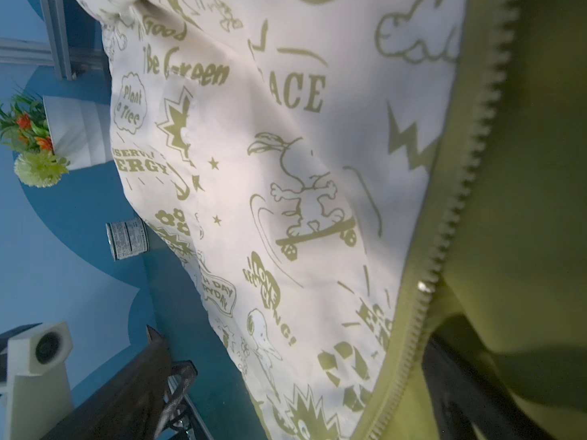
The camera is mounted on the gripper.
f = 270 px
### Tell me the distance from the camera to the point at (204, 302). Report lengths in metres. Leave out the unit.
0.272

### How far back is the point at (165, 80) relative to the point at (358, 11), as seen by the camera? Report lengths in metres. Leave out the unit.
0.069

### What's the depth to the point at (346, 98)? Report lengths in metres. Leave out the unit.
0.081

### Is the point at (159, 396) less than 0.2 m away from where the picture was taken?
Yep.

